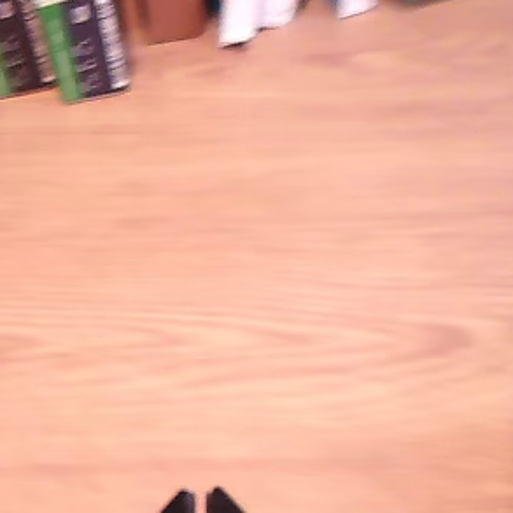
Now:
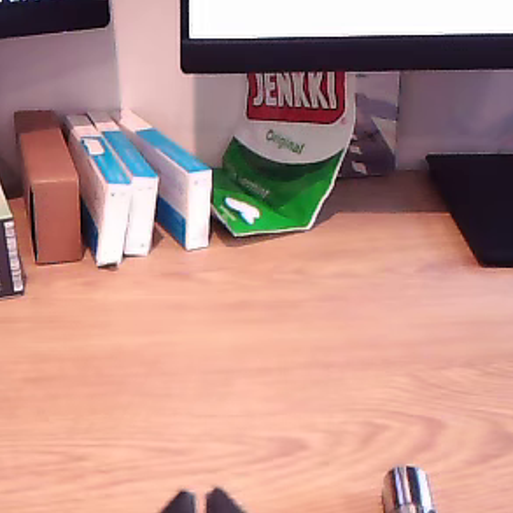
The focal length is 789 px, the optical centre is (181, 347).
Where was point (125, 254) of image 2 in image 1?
[259, 27]
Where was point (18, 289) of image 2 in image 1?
[119, 85]
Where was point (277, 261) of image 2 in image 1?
[465, 35]
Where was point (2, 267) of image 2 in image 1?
[98, 57]
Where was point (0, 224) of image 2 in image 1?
[92, 1]
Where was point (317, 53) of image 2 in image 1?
out of view
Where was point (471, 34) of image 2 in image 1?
out of view
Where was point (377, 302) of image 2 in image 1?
out of view
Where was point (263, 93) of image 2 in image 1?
out of view
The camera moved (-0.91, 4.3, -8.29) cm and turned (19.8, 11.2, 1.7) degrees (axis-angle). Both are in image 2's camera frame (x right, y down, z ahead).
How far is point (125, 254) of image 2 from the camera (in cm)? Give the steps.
In image 1: (259, 27)
Lens distortion: small
Without the rotation = (259, 27) rotated by (-19.8, -11.2, -1.7) degrees = (98, 316)
Disparity in y = 316 - 254 = 62 px
Pixels from centre = 316 - 347 = -31 px
Depth = (focal length · move down - pixels from centre · move ahead) / disparity = (789 · 4.3 - (-31) · (-8.29)) / 62 = (3392.7 - 256.99) / 62 = 3135.71 / 62 = 50.6 cm
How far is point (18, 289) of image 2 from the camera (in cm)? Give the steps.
In image 1: (119, 85)
Lens distortion: small
Without the rotation = (119, 85) rotated by (-19.8, -11.2, -1.7) degrees = (-38, 368)
Disparity in y = 368 - 289 = 79 px
Pixels from centre = 368 - 347 = 21 px
Depth = (focal length · move down - pixels from centre · move ahead) / disparity = (789 · 4.3 - 21 · (-8.29)) / 79 = (3392.7 - (-174.09)) / 79 = 3566.79 / 79 = 45.1 cm
